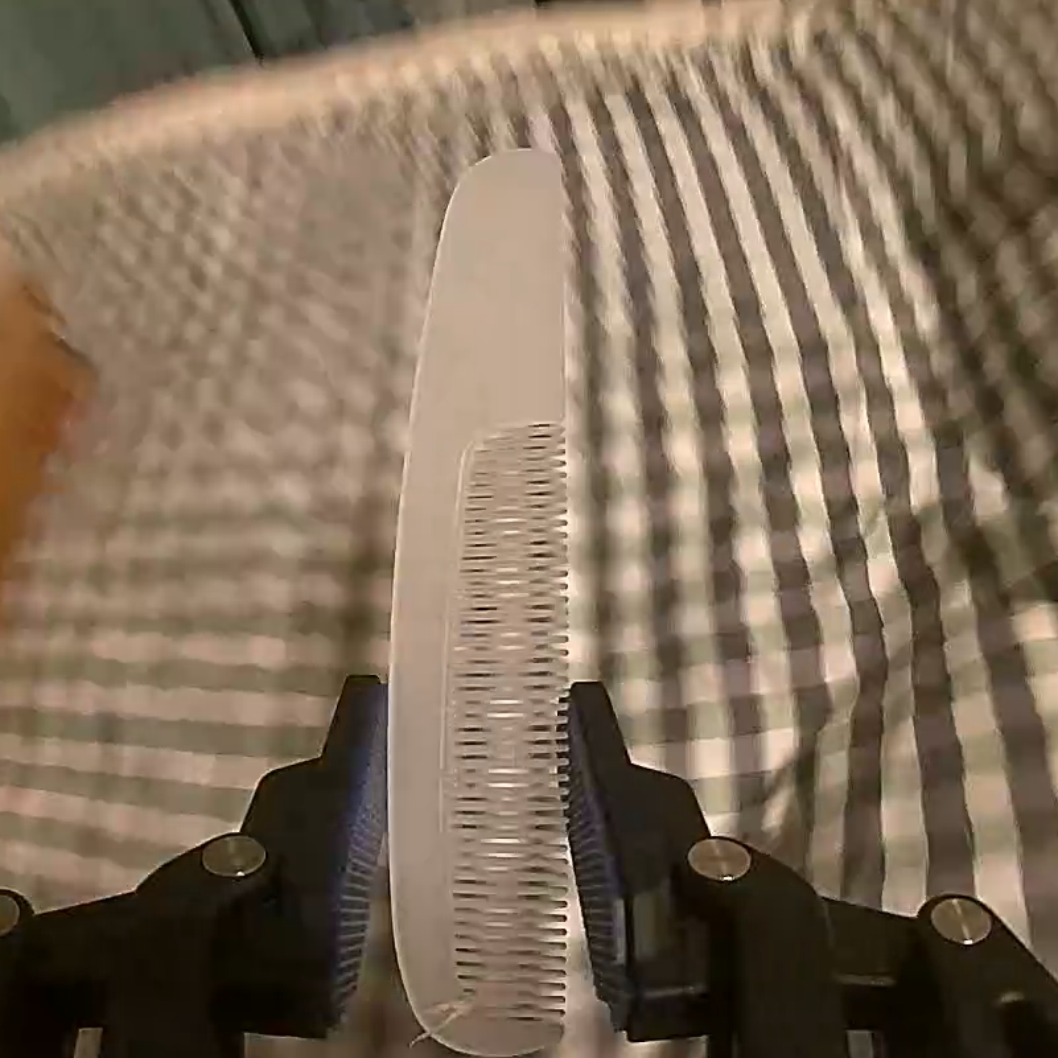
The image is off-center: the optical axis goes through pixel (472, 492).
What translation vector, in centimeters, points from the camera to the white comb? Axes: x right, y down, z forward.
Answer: [0.2, 0.4, 12.9]
